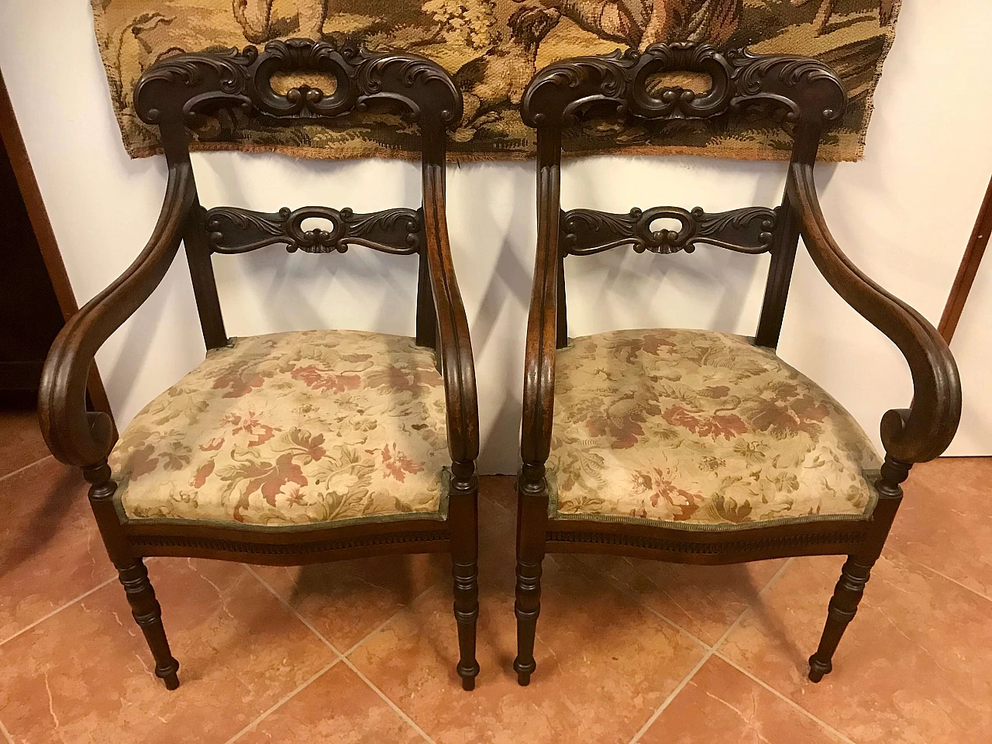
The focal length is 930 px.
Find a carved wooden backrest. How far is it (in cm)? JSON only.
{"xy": [301, 105], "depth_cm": 137.3}
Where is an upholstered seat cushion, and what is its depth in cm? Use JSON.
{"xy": [291, 435], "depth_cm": 126.8}
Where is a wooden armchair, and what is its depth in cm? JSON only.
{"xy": [283, 392], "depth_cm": 135.1}
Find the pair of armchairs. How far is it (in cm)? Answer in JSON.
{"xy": [415, 401], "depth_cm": 133.0}
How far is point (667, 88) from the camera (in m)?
1.354
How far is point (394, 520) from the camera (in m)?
1.231
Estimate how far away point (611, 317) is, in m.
1.672
